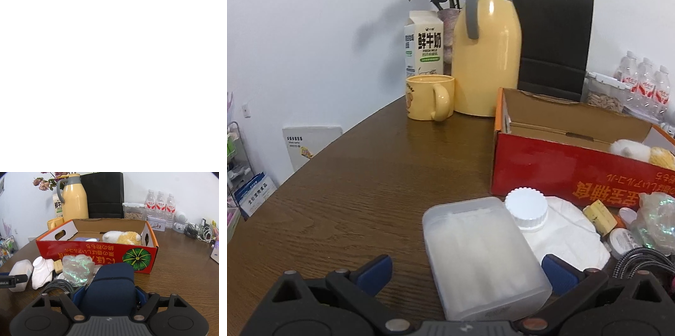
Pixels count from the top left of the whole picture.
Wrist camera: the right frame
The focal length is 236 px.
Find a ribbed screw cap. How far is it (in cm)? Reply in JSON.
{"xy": [527, 208], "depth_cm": 18.8}
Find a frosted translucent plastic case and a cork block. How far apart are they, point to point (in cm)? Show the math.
Frosted translucent plastic case: pixel (485, 259), depth ≈ 13.4 cm
Cork block: pixel (599, 216), depth ≈ 19.1 cm
Offset across the image ≈ 11.3 cm
Depth offset = 19.1 - 13.4 = 5.7 cm
Distance = √(offset across the image² + depth offset²) = √(11.3² + 5.7²) = 12.7 cm
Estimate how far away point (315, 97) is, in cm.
74.5
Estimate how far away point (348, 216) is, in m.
0.211
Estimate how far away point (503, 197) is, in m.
0.243
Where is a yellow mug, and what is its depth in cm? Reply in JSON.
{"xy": [429, 96], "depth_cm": 38.5}
